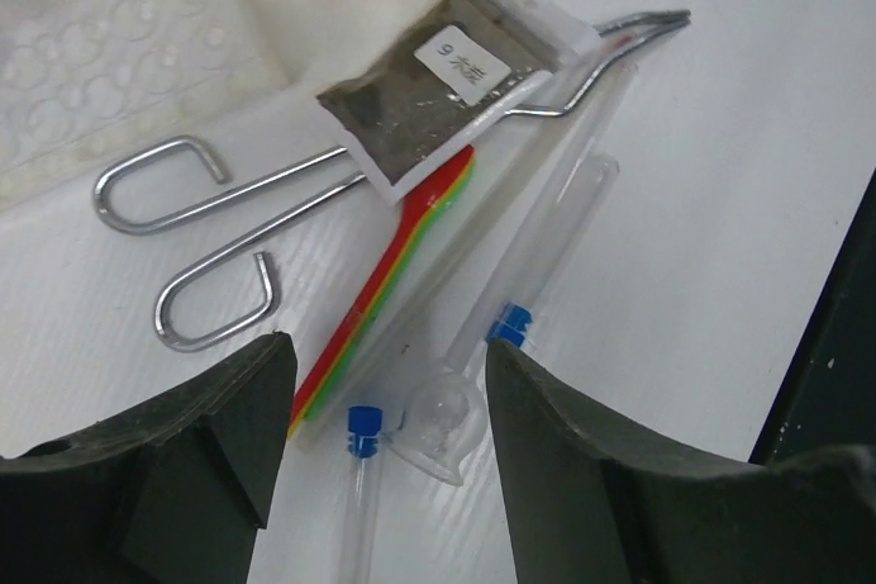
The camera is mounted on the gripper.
Am I to the right of the small packet at (489, 44), meaning I should slide left?
No
How far is the small packet at (489, 44) from me, looking through this camera?
195 mm
